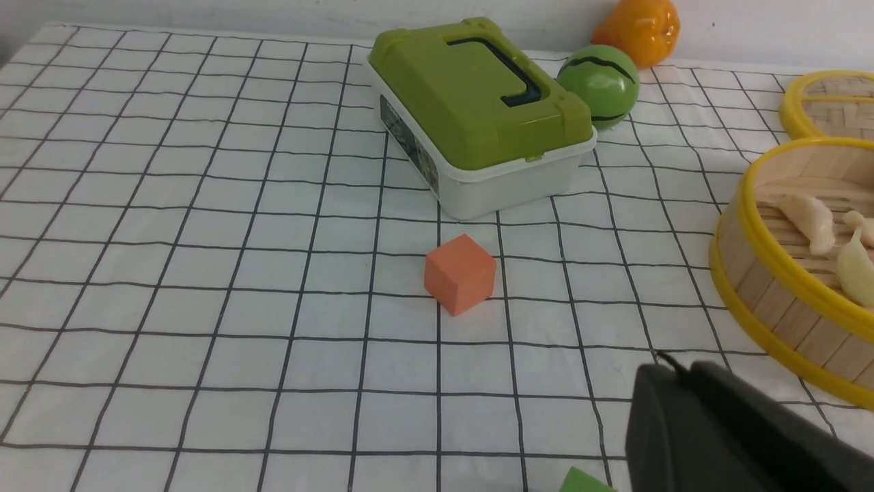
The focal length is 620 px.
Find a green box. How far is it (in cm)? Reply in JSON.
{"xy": [478, 109], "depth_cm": 44.7}
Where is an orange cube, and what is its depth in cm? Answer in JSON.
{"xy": [460, 273], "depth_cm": 41.0}
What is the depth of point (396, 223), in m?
0.493
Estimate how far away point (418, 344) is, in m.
0.409
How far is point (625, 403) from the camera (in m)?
0.389
